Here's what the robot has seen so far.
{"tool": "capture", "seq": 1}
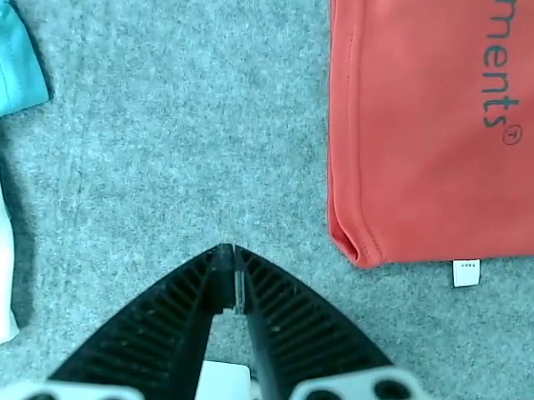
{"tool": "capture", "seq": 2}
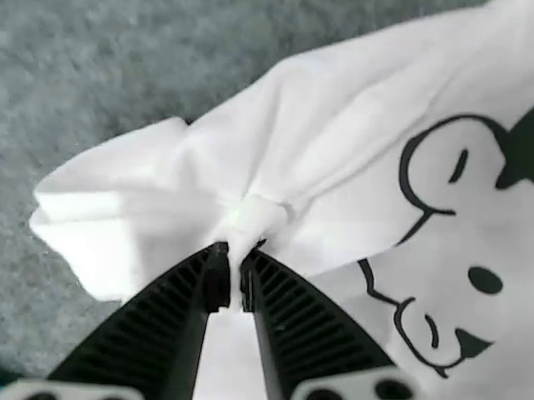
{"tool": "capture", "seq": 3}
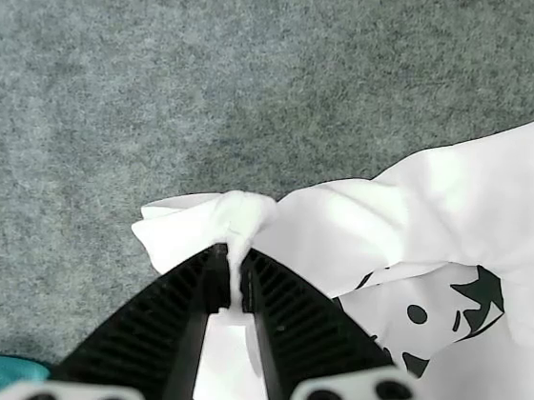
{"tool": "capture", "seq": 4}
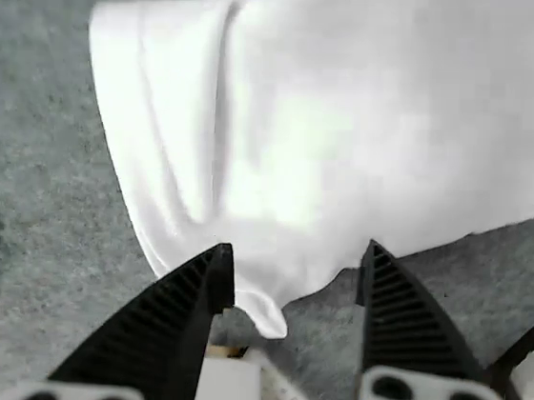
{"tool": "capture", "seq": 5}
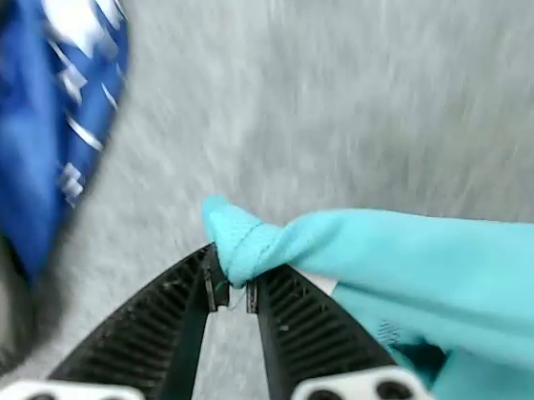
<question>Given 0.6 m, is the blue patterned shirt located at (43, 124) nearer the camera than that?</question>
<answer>yes</answer>
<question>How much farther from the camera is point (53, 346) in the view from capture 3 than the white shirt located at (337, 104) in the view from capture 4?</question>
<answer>0.050 m</answer>
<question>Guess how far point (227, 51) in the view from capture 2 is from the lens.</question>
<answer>roughly 0.116 m</answer>
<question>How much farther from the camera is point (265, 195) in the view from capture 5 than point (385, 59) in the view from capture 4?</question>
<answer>0.090 m</answer>
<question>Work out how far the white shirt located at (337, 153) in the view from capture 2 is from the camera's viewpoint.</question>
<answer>roughly 0.119 m</answer>
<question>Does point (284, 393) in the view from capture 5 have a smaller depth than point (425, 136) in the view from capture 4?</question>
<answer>yes</answer>
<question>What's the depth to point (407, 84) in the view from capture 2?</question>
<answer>roughly 0.112 m</answer>
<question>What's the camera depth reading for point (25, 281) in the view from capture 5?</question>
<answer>roughly 0.260 m</answer>
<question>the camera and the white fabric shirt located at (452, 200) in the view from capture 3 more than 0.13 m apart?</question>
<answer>yes</answer>
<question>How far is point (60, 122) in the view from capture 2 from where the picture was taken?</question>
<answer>roughly 0.124 m</answer>
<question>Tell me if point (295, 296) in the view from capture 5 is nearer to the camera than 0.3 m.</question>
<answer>yes</answer>
